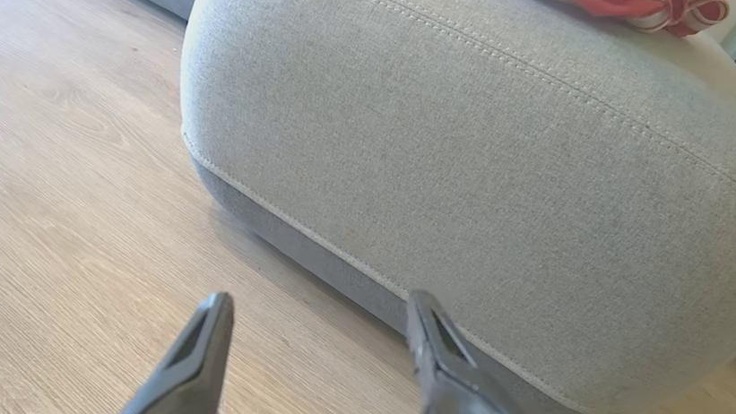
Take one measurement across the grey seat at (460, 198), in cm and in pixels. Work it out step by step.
True size: about 32.4 cm
Endpoints: (387, 322), (573, 10)
Size in pixels = sqrt((573 - 387)^2 + (322 - 10)^2) = 363 px
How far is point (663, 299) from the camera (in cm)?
30.8
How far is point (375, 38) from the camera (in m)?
0.338
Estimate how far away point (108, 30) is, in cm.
87.3
